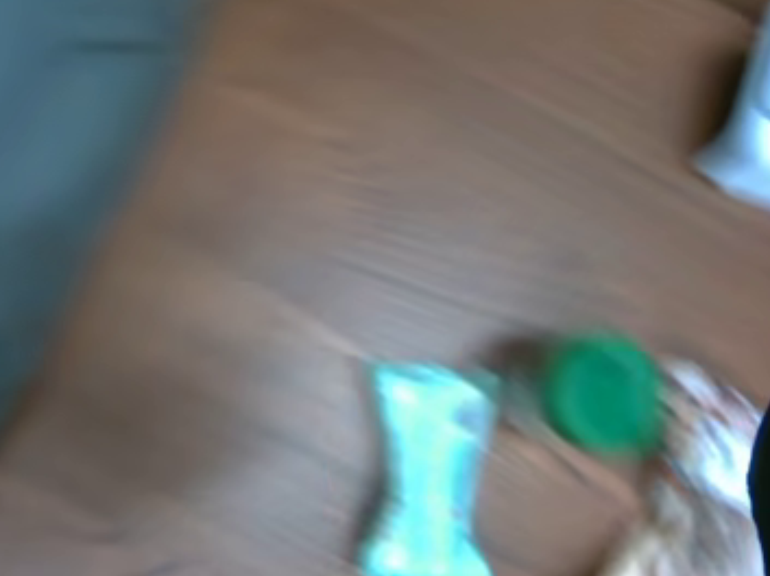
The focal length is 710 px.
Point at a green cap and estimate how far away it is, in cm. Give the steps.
Position in the image: (600, 382)
Edge pixels: (599, 334), (599, 452)
Span in the image = 452 - 334 = 118 px
True span ~ 6.3 cm
Distance from the camera = focal length * true span / span in the image = 710 * 6.3 / 118 = 37.9 cm
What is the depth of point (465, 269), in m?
0.48
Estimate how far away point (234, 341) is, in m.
0.45
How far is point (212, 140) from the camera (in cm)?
47.6
